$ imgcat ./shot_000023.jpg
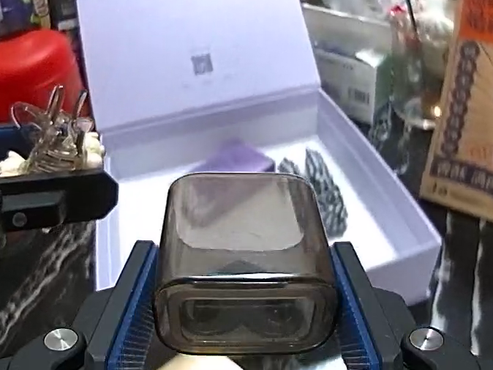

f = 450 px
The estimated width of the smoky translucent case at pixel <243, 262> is 1.6 inches.
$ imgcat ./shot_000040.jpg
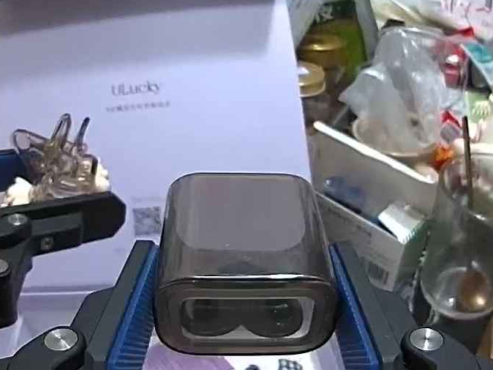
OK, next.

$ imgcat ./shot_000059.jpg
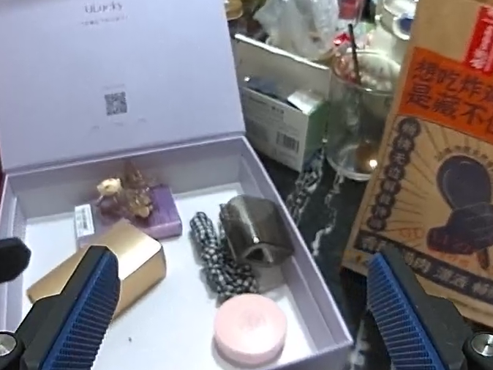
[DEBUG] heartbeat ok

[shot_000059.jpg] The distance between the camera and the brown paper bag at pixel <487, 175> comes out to 10.0 inches.
